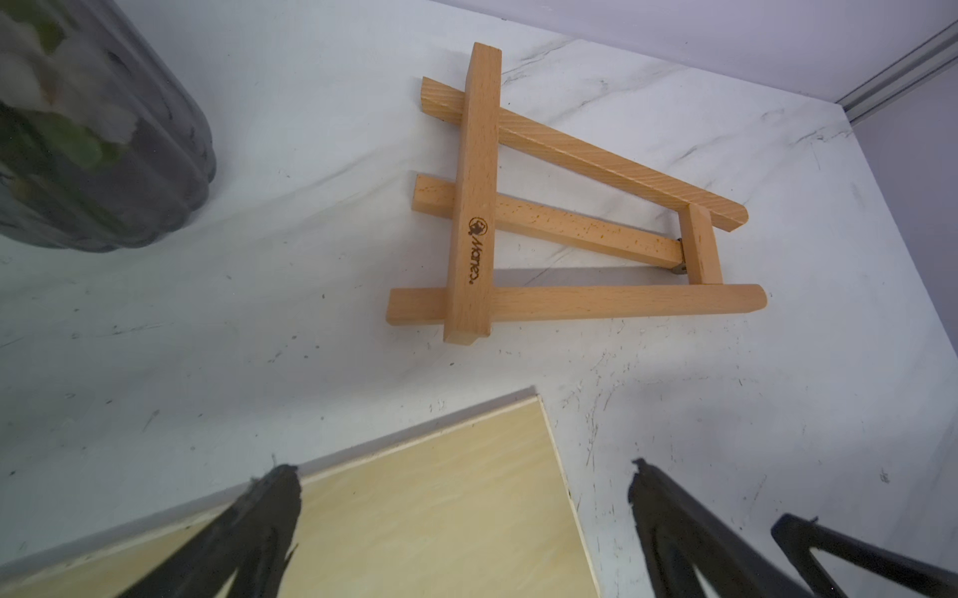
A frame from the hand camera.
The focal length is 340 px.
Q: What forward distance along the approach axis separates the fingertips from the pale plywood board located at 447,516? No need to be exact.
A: ~2in
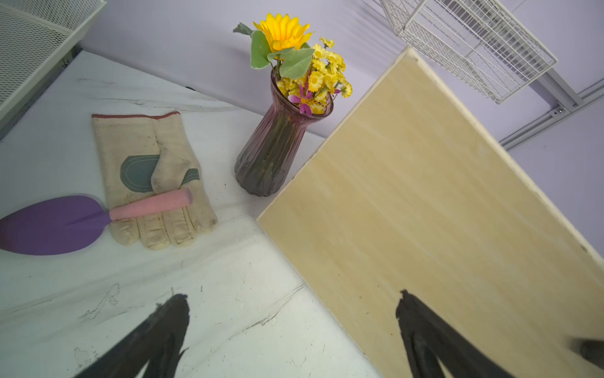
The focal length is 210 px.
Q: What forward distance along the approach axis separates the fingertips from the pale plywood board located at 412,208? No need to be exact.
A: ~4in
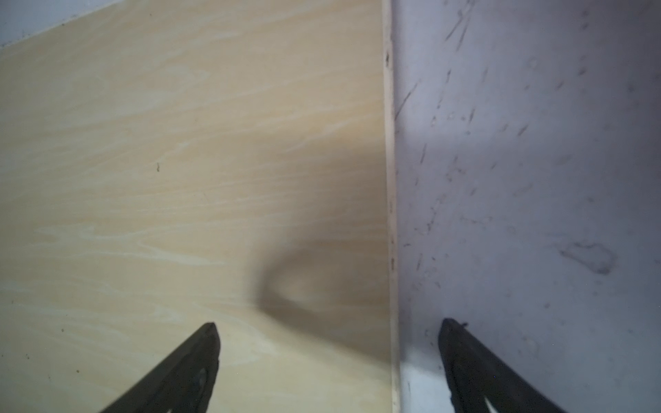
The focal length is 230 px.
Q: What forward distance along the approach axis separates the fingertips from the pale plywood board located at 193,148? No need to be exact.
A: ~2in
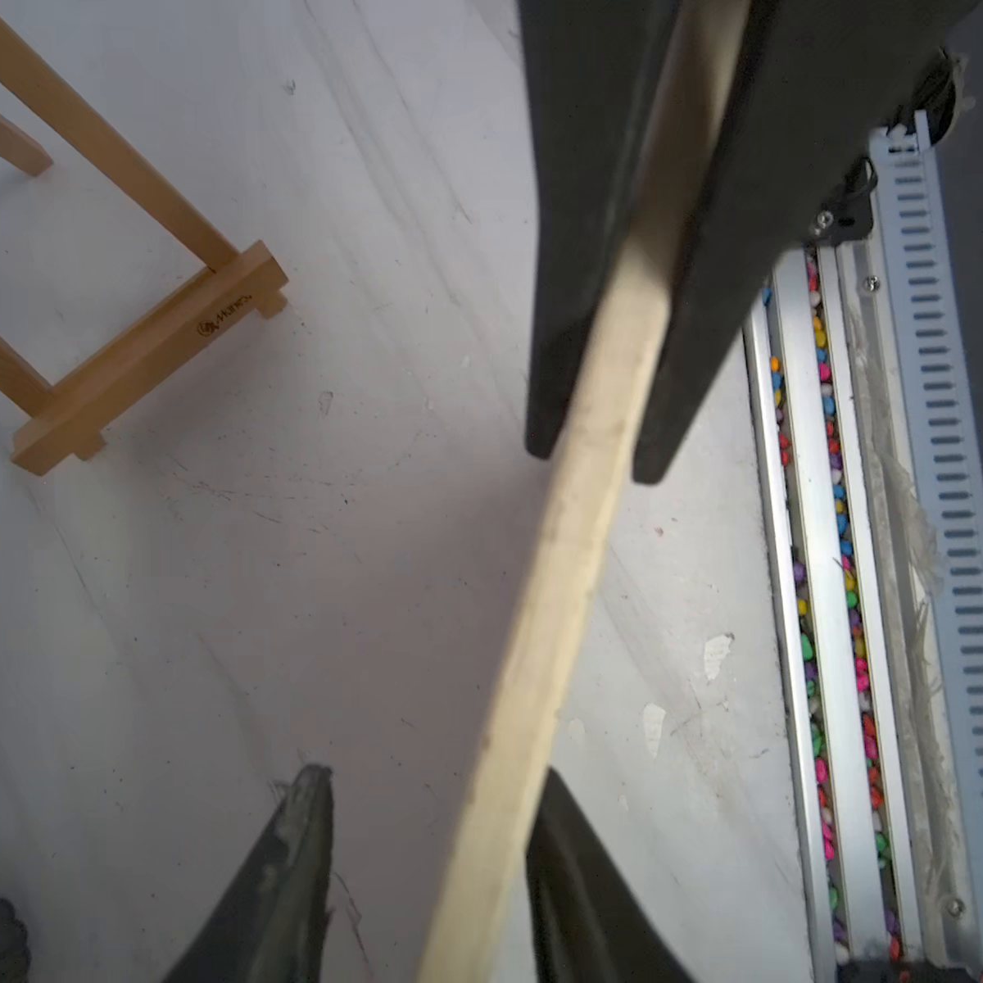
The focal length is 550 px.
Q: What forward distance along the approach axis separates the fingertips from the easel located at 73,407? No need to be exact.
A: ~10in
